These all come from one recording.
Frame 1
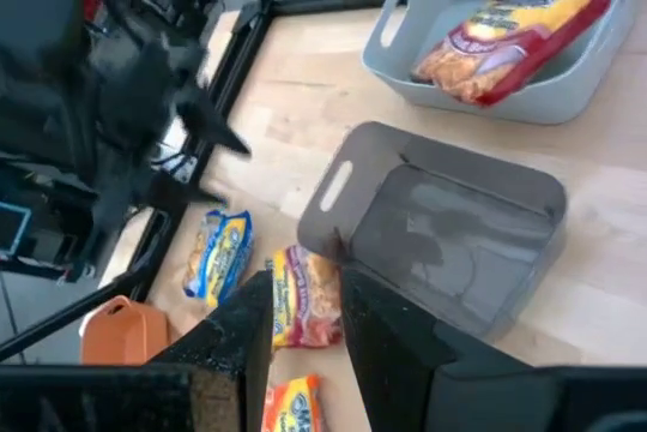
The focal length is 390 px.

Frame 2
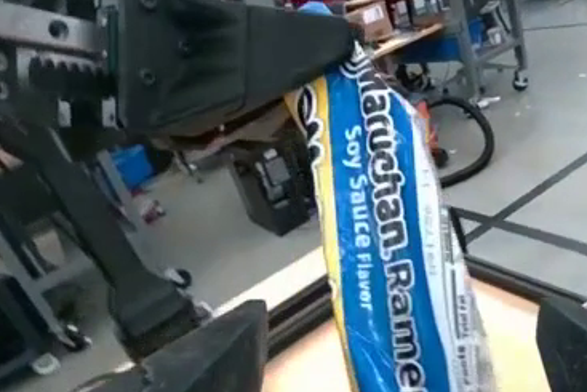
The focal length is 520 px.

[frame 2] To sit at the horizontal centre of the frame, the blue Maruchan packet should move left.
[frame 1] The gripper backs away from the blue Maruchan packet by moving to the right.
